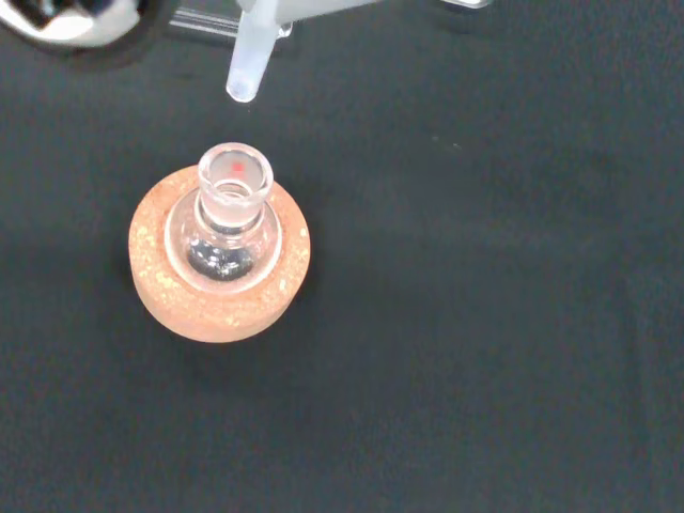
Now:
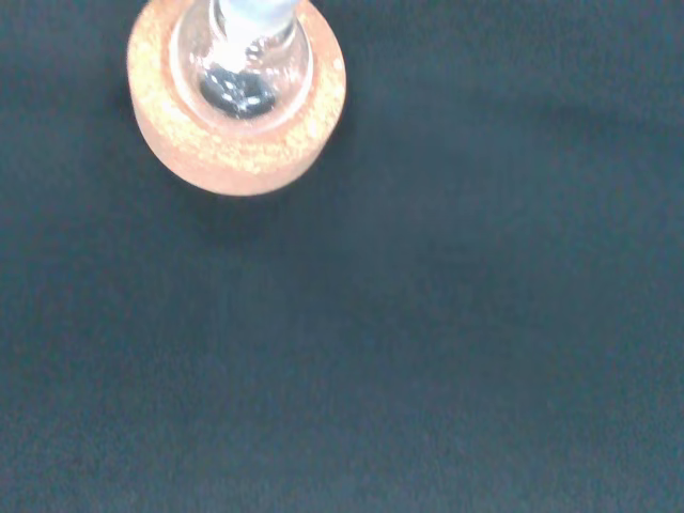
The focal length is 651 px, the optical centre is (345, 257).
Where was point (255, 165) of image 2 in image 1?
[235, 319]
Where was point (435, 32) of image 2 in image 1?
[386, 194]
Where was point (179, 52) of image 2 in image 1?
[171, 233]
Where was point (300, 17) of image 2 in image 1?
[271, 198]
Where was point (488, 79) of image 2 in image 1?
[433, 230]
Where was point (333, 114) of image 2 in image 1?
[300, 273]
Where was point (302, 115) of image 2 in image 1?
[274, 276]
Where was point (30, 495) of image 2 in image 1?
out of view
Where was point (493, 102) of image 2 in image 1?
[438, 249]
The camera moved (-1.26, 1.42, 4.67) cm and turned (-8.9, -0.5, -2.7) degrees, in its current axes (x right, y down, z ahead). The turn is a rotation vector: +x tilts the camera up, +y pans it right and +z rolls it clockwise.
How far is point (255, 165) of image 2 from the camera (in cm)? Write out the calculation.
In image 1: (235, 319)
Lens distortion: small
Corrected for the turn = (235, 319) rotated by (8.9, 0.5, 2.7) degrees = (241, 213)
Disparity in y = 213 - 165 = 48 px
Pixels from centre = 213 - 257 = -44 px
Depth = (focal length * move down - pixels from centre * move ahead) / disparity = (651 * 1.42 - (-44) * 4.67) / 48 = (924.42 - (-205.48)) / 48 = 1129.9 / 48 = 23.5 cm
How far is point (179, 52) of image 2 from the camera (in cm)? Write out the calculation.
In image 1: (171, 233)
Lens distortion: small
Corrected for the turn = (171, 233) rotated by (8.9, 0.5, 2.7) degrees = (178, 122)
Disparity in y = 122 - 52 = 70 px
Pixels from centre = 122 - 257 = -135 px
Depth = (focal length * move down - pixels from centre * move ahead) / disparity = (651 * 1.42 - (-135) * 4.67) / 70 = (924.42 - (-630.45)) / 70 = 1554.87 / 70 = 22.2 cm
